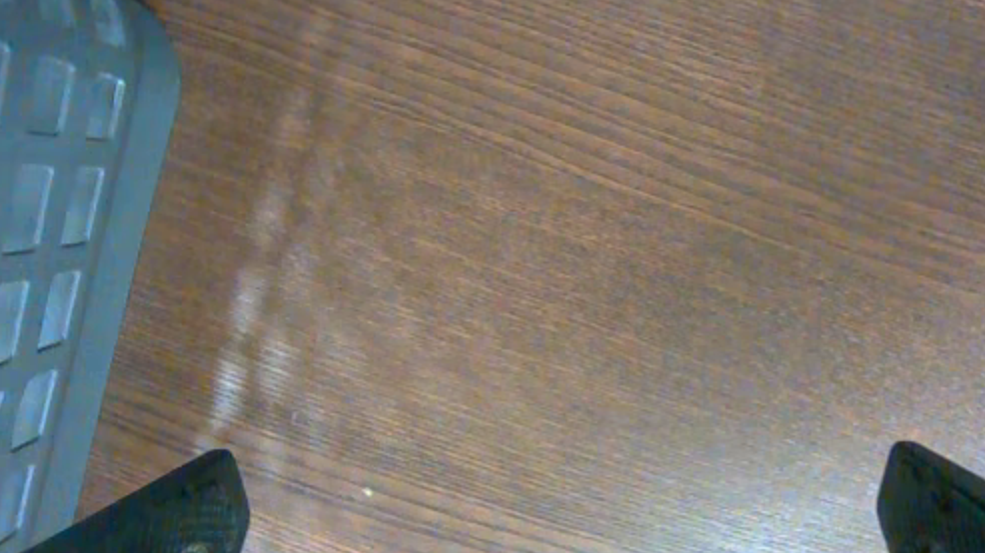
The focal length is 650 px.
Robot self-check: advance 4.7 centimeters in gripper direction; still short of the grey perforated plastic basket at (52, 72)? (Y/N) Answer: Y
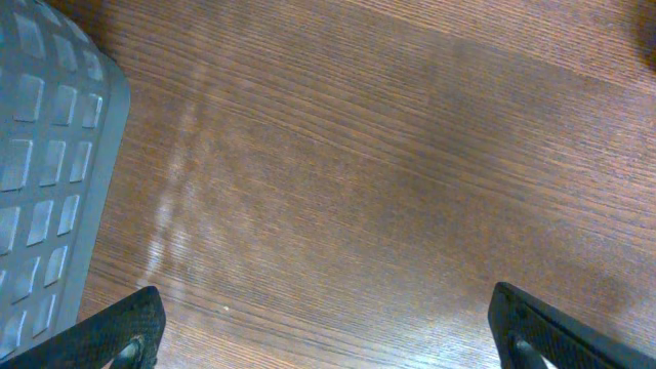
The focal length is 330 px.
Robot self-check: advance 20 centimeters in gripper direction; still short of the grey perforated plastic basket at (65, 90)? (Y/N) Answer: N
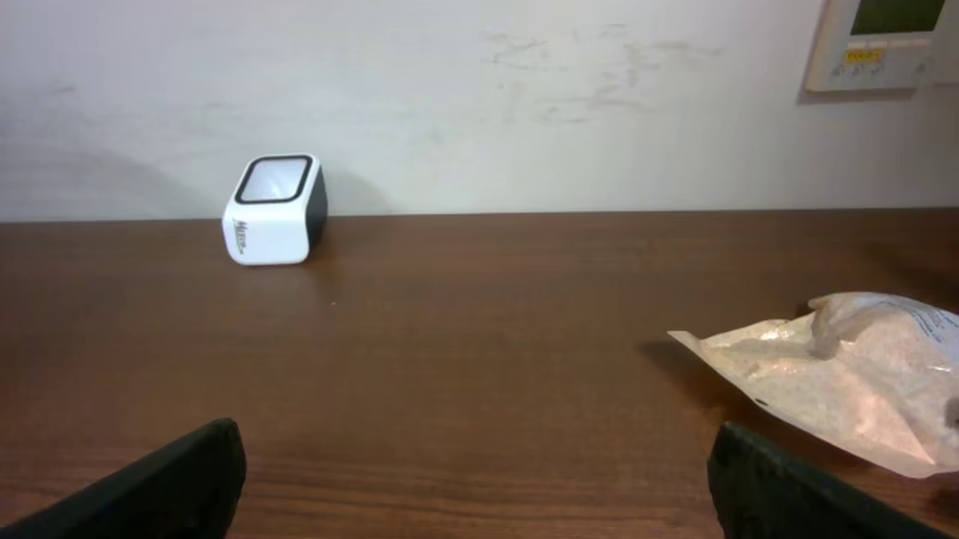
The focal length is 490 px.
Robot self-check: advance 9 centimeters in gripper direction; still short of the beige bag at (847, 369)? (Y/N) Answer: Y
